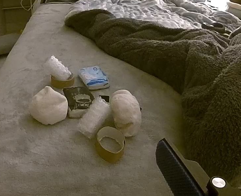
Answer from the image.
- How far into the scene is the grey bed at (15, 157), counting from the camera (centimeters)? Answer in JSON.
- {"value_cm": 26.0}
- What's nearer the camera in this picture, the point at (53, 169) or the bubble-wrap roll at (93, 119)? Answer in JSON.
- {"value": "point at (53, 169)"}
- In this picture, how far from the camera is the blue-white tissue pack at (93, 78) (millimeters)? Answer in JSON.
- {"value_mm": 442}
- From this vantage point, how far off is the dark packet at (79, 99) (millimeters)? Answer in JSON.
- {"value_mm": 367}
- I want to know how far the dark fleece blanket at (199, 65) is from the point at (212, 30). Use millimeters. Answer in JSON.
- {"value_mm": 791}
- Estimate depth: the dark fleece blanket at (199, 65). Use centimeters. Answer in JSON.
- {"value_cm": 35.0}
